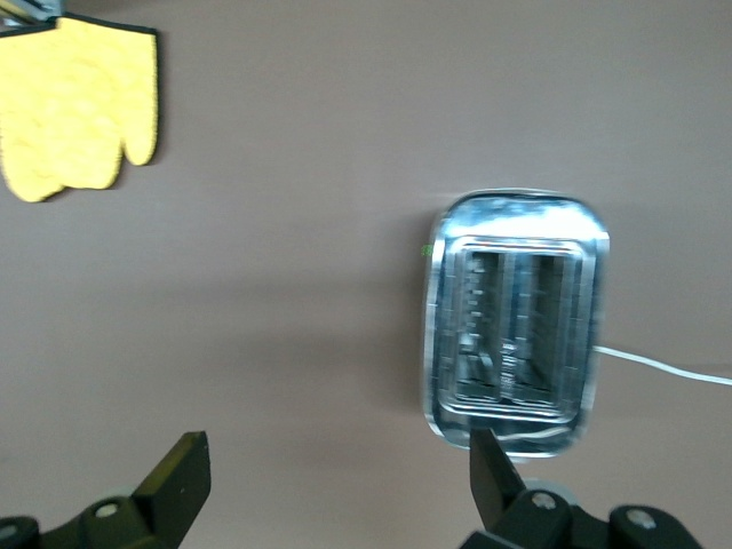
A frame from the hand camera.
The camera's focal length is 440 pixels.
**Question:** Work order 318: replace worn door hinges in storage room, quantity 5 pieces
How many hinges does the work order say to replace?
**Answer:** 5 pieces

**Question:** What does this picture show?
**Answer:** A shiny metal toaster with a white cord sits on a plain grey-brown surface, with a yellow, dark-edged piece of fabric at the upper left and black gripper fingers along the bottom.

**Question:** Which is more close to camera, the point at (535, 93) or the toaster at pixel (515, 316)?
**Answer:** That's the toaster at pixel (515, 316).

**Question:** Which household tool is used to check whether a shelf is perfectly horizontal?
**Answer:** A spirit level

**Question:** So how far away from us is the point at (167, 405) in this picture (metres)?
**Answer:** Roughly 0.658 m from the viewpoint.

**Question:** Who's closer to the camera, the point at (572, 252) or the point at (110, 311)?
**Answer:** Should be the point at (572, 252).

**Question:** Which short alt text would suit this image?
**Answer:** A robot gripper's view of a two-slot toaster and a yellow cloth item on a plain surface.

